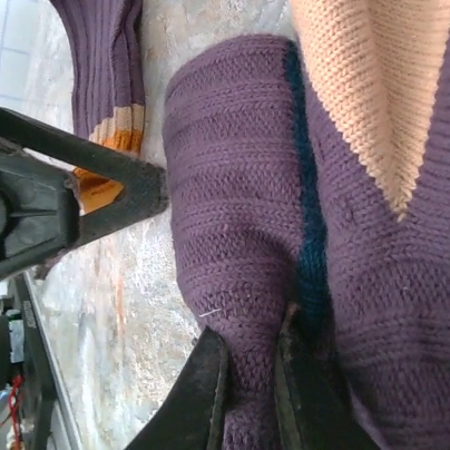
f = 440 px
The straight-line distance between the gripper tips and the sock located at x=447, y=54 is 68 mm.
